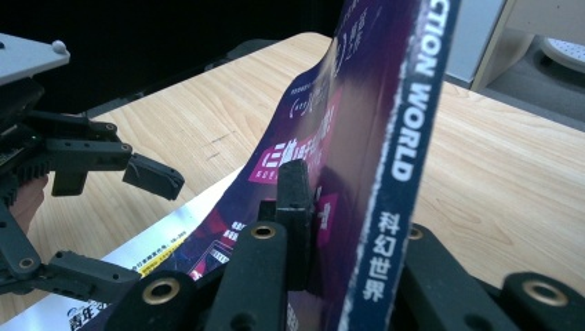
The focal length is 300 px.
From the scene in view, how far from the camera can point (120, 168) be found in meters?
0.216

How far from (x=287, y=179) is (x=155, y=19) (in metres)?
1.386

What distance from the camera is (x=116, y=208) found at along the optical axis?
267mm

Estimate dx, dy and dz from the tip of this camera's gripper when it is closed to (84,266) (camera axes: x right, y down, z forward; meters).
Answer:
(-0.108, 0.042, 0.031)

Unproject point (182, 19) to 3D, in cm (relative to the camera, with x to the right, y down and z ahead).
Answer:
(-47.1, -63.4, 129.6)

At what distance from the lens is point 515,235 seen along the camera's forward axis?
0.231 m

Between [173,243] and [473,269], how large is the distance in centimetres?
21.7

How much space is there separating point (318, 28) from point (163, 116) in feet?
4.283

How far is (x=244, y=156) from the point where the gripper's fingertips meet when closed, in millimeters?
205

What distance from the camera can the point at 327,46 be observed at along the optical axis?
0.490 metres

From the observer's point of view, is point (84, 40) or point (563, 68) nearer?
point (84, 40)

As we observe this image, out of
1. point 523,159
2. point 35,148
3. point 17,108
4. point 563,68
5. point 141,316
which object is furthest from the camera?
point 563,68

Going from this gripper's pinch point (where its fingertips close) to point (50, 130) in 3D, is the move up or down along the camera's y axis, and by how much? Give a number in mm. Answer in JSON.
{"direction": "up", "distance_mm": 30}

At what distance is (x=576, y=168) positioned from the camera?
275 mm

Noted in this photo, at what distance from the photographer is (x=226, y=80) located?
0.426m

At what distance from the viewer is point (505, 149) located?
29.8cm

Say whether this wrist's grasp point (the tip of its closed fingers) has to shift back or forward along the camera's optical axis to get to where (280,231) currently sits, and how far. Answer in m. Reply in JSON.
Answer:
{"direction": "back", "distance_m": 0.041}

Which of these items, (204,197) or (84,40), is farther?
(84,40)

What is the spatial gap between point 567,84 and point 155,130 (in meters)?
1.824

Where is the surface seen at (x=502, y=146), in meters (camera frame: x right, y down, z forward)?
(0.214, -0.019, 0.300)

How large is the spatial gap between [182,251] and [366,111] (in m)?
0.179

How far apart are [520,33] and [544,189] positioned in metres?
1.502

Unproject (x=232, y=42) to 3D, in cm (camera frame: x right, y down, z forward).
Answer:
(-30.2, -63.5, 153.5)

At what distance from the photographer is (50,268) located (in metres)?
0.137

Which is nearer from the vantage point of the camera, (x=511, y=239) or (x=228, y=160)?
(x=511, y=239)

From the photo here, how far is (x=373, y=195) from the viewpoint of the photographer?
0.050m

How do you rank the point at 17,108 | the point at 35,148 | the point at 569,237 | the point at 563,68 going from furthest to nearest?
the point at 563,68 → the point at 569,237 → the point at 35,148 → the point at 17,108
